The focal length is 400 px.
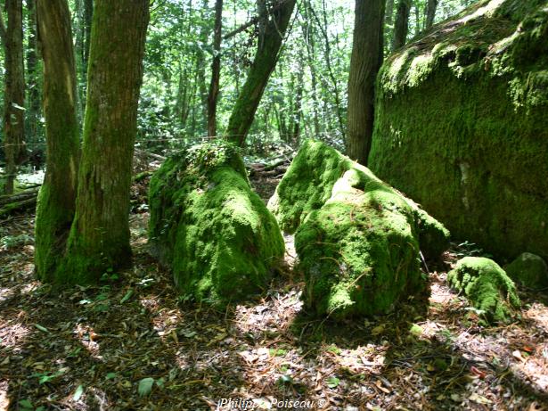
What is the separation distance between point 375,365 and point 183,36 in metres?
10.7

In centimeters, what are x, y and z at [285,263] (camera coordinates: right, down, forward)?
(13, 64, 440)

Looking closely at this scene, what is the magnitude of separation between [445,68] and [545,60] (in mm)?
1061

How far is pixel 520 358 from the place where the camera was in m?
2.91

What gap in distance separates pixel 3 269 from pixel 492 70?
6314 mm

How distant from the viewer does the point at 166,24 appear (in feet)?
41.2

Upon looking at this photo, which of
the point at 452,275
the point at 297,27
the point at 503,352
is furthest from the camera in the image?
the point at 297,27

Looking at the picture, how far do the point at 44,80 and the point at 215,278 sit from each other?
306 cm

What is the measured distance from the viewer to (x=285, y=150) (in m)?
11.9

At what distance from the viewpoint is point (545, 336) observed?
310cm

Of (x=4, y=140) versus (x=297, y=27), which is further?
(x=297, y=27)

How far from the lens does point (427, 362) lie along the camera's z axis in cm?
298

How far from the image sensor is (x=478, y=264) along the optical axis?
3594mm

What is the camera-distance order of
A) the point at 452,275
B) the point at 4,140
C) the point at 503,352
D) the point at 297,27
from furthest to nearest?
the point at 297,27 > the point at 4,140 > the point at 452,275 > the point at 503,352

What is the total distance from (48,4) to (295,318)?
4281mm

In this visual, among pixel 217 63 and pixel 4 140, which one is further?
pixel 217 63

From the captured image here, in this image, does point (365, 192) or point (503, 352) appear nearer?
point (503, 352)

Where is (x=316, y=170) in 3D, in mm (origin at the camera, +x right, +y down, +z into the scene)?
(580, -471, 5396)

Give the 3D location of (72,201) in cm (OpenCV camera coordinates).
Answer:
(-249, -6, 492)

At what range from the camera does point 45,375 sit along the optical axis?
10.5 feet

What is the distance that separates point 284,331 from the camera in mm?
3442

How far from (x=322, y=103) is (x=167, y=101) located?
7.51 meters

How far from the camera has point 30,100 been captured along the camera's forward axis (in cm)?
1301
